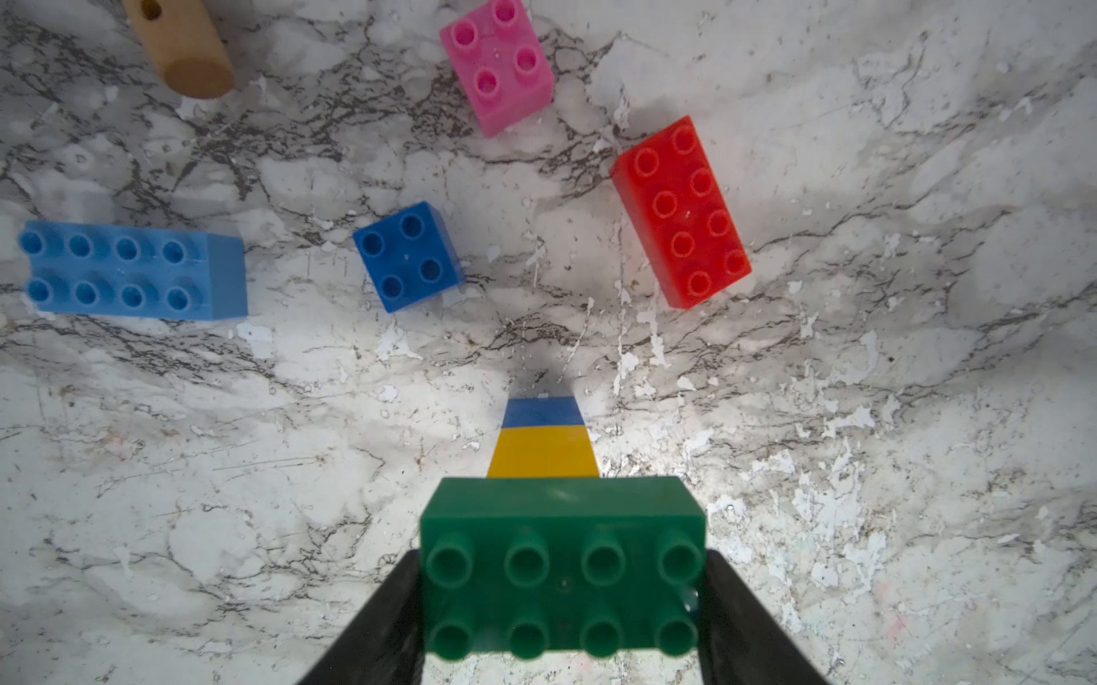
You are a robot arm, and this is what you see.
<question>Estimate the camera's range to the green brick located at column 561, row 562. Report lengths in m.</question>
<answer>The camera is 0.079 m from the green brick located at column 561, row 562.</answer>
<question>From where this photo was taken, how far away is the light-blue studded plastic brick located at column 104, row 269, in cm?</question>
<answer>The depth is 14.5 cm.</answer>
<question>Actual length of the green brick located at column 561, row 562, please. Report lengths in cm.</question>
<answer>around 5.5 cm</answer>
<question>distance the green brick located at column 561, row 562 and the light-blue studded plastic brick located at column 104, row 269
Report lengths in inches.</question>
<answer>The distance is about 7.7 in.</answer>
